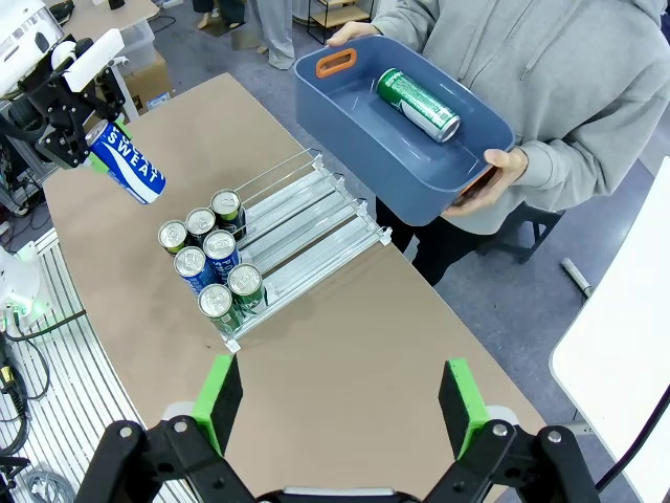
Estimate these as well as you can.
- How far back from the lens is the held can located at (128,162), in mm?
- Seen from the camera, the held can located at (128,162) lies at a depth of 428 mm.
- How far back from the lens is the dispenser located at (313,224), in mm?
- Seen from the camera, the dispenser located at (313,224) lies at a depth of 756 mm.
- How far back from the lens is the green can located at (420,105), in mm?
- Seen from the camera, the green can located at (420,105) lies at a depth of 559 mm.
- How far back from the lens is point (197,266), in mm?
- Seen from the camera, point (197,266) lies at a depth of 557 mm.
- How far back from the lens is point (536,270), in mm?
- Seen from the camera, point (536,270) lies at a depth of 1810 mm.
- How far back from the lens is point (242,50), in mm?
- Seen from the camera, point (242,50) lies at a depth of 2221 mm.
